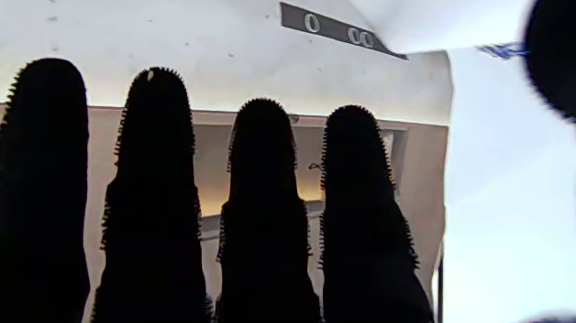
[request] What is the distance between the point at <310, 3> and the point at <426, 192>, measured point to point (millimetres)?
[reply] 461
[request] Say the depth of the point at <335, 55>. I need it in millimetres.
[reply] 755
[request] What's the range from the camera to the point at <426, 192> (millimetres)?
[reply] 997
[request] From the camera's viewpoint, is the point at <310, 3> closer in than the point at <510, 230>? (yes/no)
[reply] Yes
